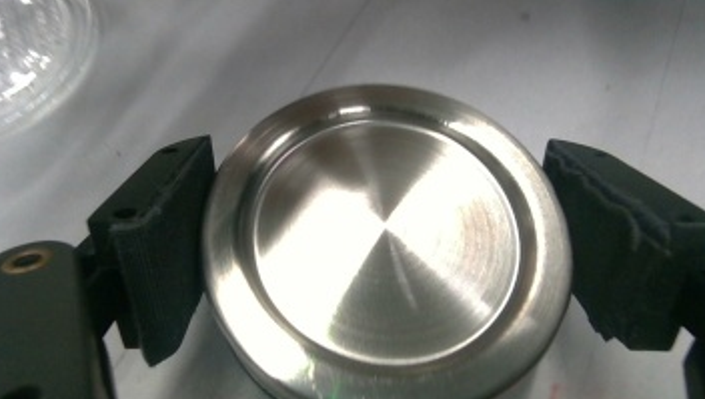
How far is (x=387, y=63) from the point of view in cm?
12.7

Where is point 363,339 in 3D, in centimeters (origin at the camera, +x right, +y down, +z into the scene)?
(0.2, 2.3, 7.1)

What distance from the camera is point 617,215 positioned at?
7.6cm

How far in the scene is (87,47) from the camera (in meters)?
0.126

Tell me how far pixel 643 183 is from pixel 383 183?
4.8 cm

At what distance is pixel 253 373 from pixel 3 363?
0.033 meters

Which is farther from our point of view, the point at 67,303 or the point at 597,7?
the point at 597,7

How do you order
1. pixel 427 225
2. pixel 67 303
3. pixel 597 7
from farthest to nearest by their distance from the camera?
pixel 597 7
pixel 427 225
pixel 67 303

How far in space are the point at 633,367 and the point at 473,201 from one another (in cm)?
5.4

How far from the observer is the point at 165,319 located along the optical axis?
7.5 centimetres

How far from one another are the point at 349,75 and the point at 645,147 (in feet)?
0.276

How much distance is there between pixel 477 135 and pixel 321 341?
51 millimetres

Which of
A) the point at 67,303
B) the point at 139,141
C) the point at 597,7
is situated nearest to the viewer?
the point at 67,303

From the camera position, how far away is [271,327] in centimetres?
7.0

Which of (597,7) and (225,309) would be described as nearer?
(225,309)

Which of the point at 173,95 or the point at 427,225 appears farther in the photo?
the point at 173,95

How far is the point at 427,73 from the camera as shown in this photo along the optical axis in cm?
12.6

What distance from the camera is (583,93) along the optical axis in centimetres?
12.6

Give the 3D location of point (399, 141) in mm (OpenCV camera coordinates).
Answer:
(10, -12, 89)

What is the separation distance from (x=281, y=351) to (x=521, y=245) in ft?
0.152

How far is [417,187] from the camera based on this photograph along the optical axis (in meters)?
0.085

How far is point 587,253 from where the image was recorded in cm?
8.4

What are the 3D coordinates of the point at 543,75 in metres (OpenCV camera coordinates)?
(0.056, -0.036, 0.128)
